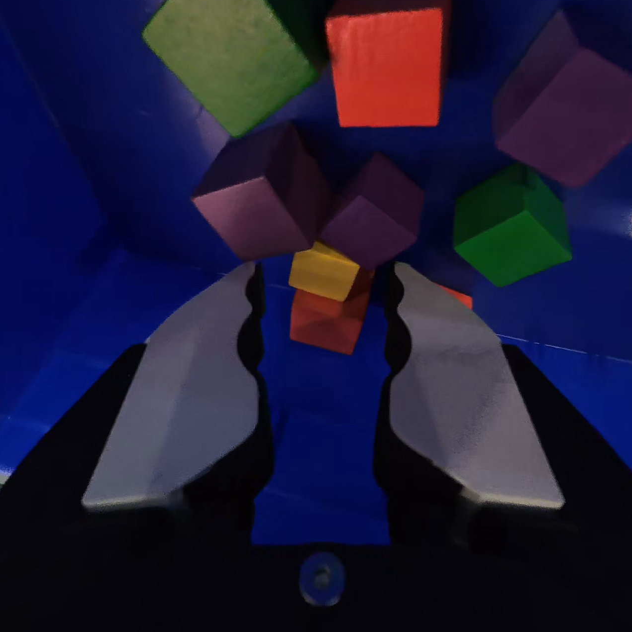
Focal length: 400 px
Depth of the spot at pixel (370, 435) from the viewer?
~5.6 inches
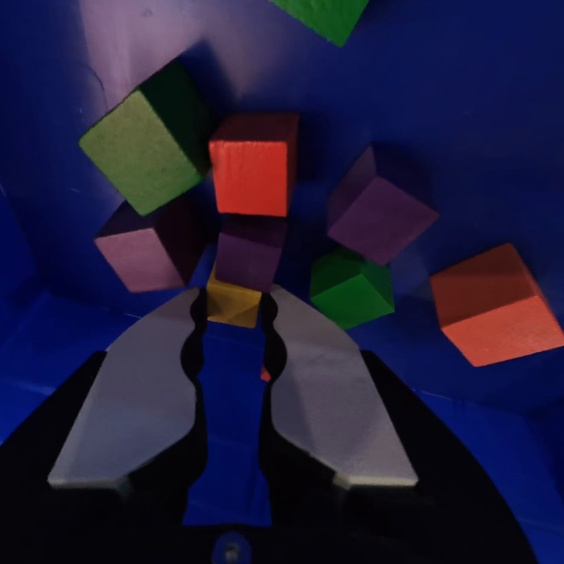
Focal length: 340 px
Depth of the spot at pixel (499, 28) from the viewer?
~3.4 inches
